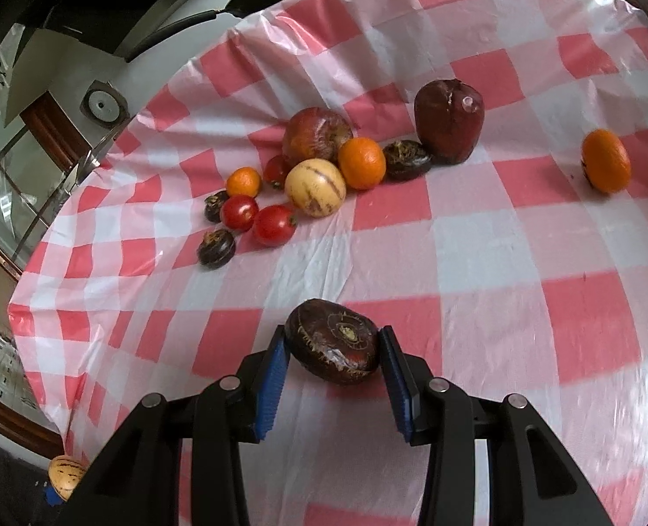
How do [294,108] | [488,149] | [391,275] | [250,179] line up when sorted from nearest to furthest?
[391,275] < [488,149] < [294,108] < [250,179]

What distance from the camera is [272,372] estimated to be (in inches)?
3.39

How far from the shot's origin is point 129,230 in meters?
0.301

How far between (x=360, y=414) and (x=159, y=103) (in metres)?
0.357

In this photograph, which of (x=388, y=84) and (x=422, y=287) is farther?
(x=388, y=84)

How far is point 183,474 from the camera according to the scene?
0.119 metres

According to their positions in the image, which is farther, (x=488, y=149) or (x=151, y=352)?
(x=151, y=352)

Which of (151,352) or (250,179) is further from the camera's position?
(250,179)

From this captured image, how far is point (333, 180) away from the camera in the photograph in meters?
0.187

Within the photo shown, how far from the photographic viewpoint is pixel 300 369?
140 mm

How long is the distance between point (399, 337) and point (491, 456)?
7.8 cm

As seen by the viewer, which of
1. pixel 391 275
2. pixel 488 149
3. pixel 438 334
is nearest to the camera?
pixel 438 334

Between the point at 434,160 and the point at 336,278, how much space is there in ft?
0.420

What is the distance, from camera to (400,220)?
0.174 metres

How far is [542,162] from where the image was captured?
0.146 meters

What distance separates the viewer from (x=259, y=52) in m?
0.179

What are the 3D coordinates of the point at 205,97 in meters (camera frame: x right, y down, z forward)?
(-0.126, -0.175, 0.225)

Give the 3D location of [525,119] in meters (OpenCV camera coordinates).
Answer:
(0.165, -0.120, 0.151)

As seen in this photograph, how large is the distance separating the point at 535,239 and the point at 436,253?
2.50 inches

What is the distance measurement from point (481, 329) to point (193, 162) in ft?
1.138

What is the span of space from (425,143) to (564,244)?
127 millimetres

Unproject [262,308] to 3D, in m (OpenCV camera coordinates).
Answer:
(-0.043, 0.031, 0.181)

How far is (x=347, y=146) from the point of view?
0.619ft
